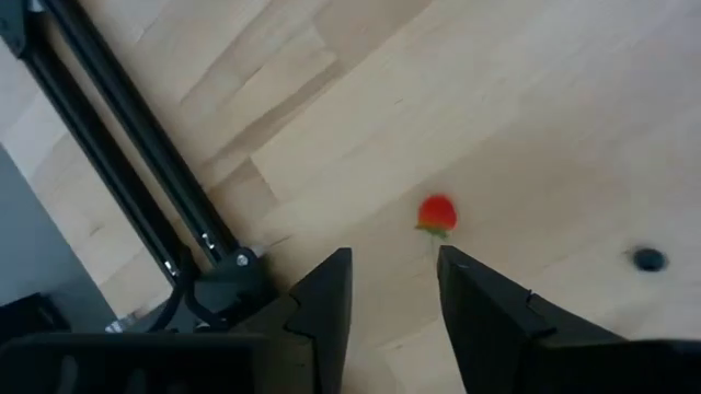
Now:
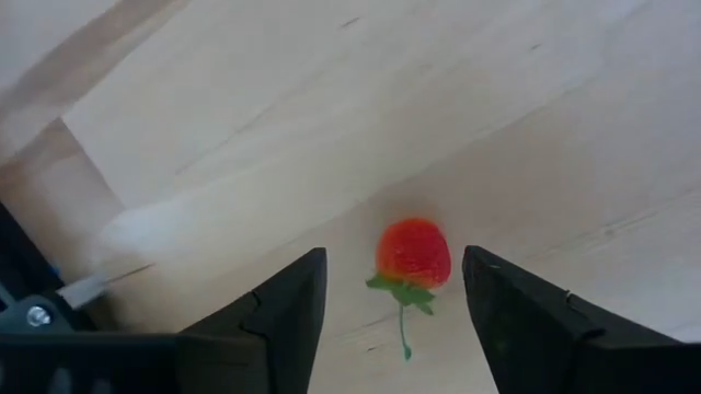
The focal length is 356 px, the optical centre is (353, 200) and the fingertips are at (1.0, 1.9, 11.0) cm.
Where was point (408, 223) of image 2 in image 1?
[433, 197]
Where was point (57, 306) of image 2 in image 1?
[251, 255]
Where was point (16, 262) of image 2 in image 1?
[223, 236]
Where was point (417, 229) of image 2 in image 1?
[438, 198]
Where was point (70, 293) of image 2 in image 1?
[253, 250]
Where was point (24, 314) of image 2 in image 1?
[235, 260]
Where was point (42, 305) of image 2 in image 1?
[244, 254]
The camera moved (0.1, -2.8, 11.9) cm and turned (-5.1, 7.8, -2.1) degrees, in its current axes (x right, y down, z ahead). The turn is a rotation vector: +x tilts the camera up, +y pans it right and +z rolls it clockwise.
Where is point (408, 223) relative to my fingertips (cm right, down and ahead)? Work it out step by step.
In image 1: (433, 197)
Lens distortion: small
Corrected for the turn = (433, 197) rotated by (5.1, -7.8, 2.1) degrees = (384, 168)
Shift in y = 168 − 223 = -55 px
Pixels from centre = 168 − 200 = -32 px
Depth = (focal length × move down − pixels from centre × move ahead) ÷ shift = (356 × (-2.8) − (-32) × 11.9) ÷ (-55) = (-996.8 − (-380.8)) ÷ (-55) = -616 ÷ (-55) = 11.2 cm
Right of the camera = (x − centre x) × depth ÷ focal length = (408 − 353) × 11.2 ÷ 356 = 1.7 cm
Down from the camera = (y − centre y) × depth ÷ focal length = (223 − 200) × 11.2 ÷ 356 = 0.7 cm
From the fingertips = (right, down, depth) − fingertips = (1.7, 0.7, 11.2) − (1.0, 1.9, 11.0) = (0.7, -1.2, 0.2) cm
Would closing now pinch that exact spot? maybe
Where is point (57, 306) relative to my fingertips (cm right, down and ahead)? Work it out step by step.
In image 1: (251, 255)
Lens distortion: small
Corrected for the turn = (251, 255) rotated by (5.1, -7.8, 2.1) degrees = (196, 220)
Shift in x = 196 − 57 = 139 px
Pixels from centre = 196 − 353 = -157 px
Depth = (focal length × move right − pixels from centre × move ahead) ÷ shift = (356 × 0.1 − (-157) × 11.9) ÷ 139 = (35.6 − (-1868.3)) ÷ 139 = 1903.9 ÷ 139 = 13.7 cm
Right of the camera ≈ -11.6 cm
Down from the camera ≈ 4.2 cm
From the fingertips = (right, down, depth) − fingertips = (-11.6, 4.2, 13.7) − (1.0, 1.9, 11.0) = (-12.6, 2.3, 2.7) cm
Would closing now pinch that exact spot? no
